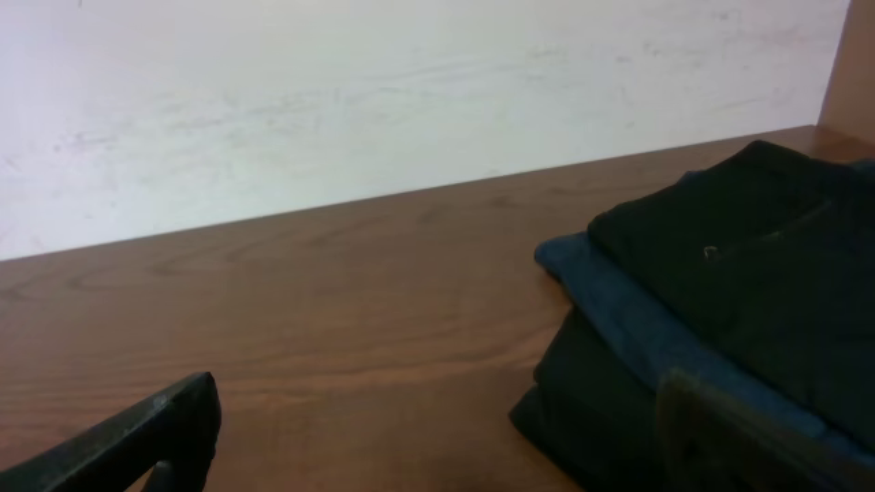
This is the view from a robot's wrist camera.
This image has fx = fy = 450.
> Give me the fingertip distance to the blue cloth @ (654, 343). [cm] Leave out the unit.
23.0
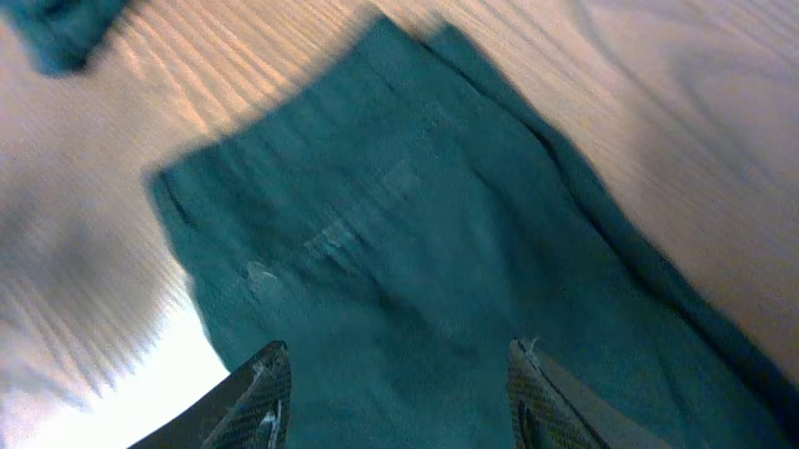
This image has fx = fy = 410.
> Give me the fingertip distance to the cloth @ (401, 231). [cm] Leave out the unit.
16.8
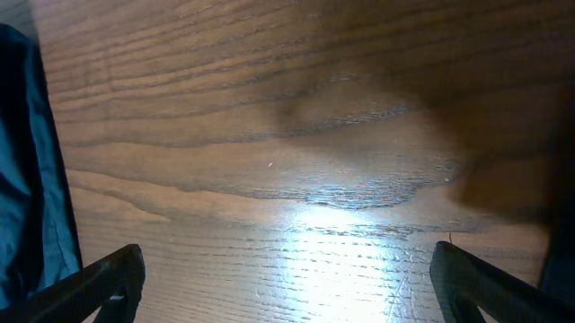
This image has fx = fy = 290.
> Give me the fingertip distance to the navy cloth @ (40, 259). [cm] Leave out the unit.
27.3
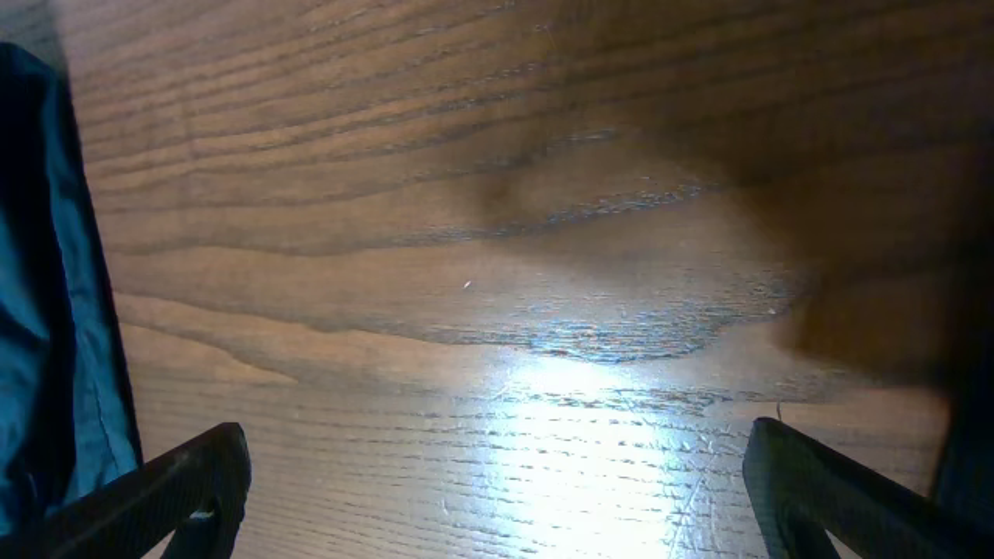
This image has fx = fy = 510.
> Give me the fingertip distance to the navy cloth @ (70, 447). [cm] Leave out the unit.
27.0
